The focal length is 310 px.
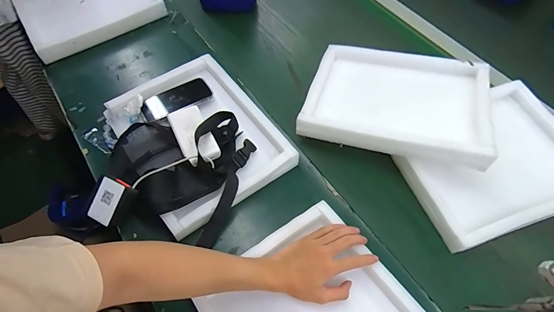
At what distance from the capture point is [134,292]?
14.16 inches

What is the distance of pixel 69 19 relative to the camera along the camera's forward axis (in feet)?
2.832

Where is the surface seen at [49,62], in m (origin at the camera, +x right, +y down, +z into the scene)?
(-0.606, -0.249, 0.785)

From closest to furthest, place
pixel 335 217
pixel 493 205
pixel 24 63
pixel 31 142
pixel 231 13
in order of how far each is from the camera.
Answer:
pixel 335 217 < pixel 493 205 < pixel 231 13 < pixel 24 63 < pixel 31 142

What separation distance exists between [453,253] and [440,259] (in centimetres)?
2.4

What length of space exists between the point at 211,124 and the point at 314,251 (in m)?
0.321

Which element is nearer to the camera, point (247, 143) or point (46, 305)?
point (46, 305)

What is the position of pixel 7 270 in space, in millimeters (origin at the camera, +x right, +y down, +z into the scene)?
(-239, 102, 253)

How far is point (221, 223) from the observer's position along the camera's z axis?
0.597 m

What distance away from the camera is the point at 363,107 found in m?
0.746

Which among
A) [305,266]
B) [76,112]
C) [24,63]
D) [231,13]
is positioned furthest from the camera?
[24,63]

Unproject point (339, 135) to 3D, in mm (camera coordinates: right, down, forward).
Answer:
(122, -40, 642)

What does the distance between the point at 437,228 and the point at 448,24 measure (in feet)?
3.098

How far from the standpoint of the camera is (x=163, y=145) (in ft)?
2.113

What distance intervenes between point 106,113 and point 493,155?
30.13 inches

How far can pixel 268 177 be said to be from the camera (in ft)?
2.004

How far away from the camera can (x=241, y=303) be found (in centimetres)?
50.5

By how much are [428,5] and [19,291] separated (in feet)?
4.770

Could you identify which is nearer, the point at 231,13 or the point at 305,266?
the point at 305,266

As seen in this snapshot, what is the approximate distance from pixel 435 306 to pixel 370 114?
40.2cm

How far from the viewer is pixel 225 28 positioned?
97.3 centimetres

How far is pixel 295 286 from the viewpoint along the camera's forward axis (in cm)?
49.6

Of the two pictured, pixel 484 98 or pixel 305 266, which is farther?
pixel 484 98
